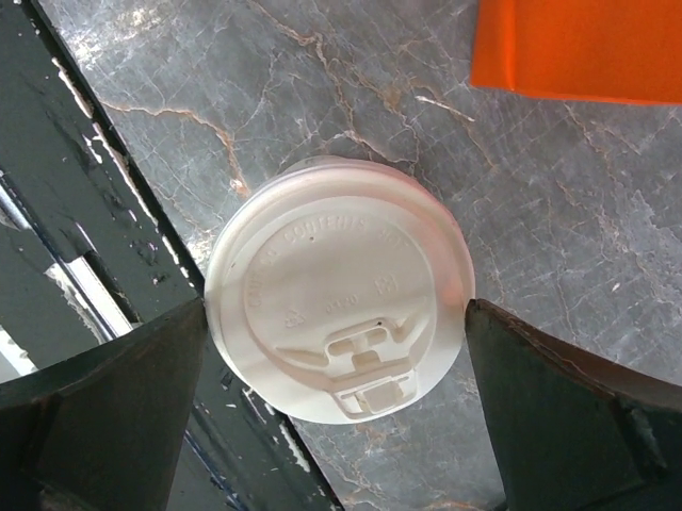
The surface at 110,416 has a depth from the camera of 0.087 m.
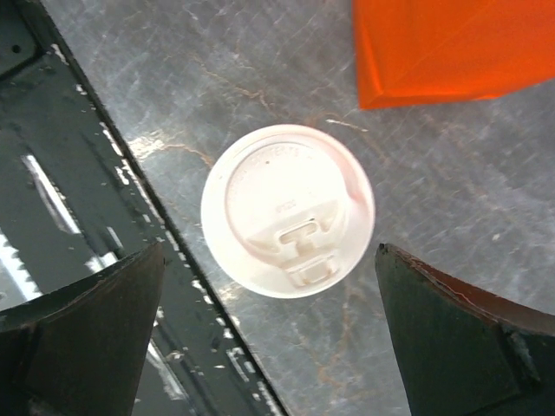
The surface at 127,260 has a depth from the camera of 0.121 m.
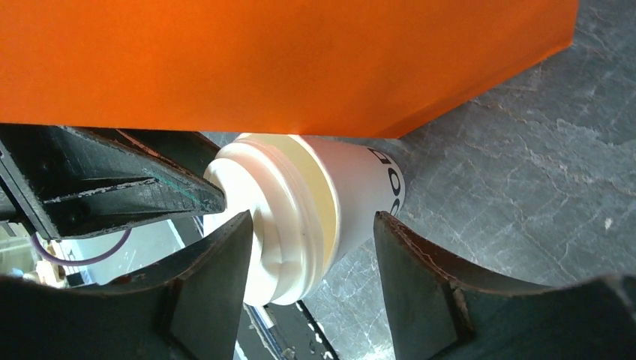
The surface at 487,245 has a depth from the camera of 0.207 m.
